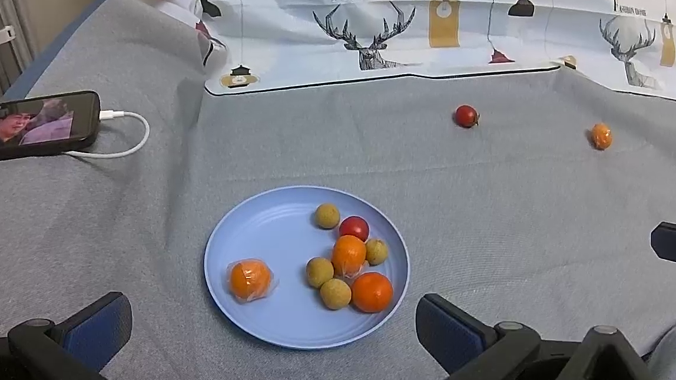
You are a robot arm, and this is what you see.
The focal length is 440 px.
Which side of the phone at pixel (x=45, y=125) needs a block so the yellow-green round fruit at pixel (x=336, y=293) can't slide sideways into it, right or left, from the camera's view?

right

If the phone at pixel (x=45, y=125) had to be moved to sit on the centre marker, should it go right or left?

right

